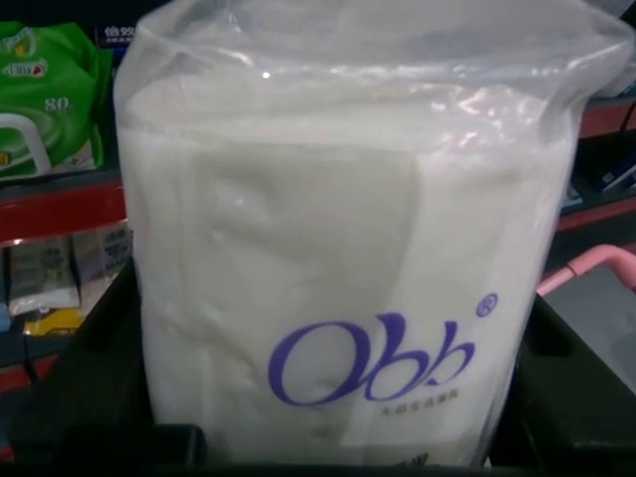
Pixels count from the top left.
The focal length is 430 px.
What's the camera's distance to the spot at x=35, y=312 in millimetres? Tell me briefly.
634 millimetres from the camera.
Can you tell how far the spot at x=16, y=326 is from the camera in millimetres? Tell me briefly.
Roughly 626 millimetres from the viewpoint.
Tell me how far into the scene the spot at x=65, y=220 sits, measured from the camera. (in millimetres) Answer in a sentence.
It's about 344 millimetres away.
How far is the spot at x=106, y=220 from where the picture was taken in millimetres? Tell me briefly.
Close to 362 millimetres.
Estimate how far the spot at x=74, y=186 lies from the spot at x=16, y=326 in the physical scene. (in millimetres) Answer in a sentence.
My estimate is 433 millimetres.
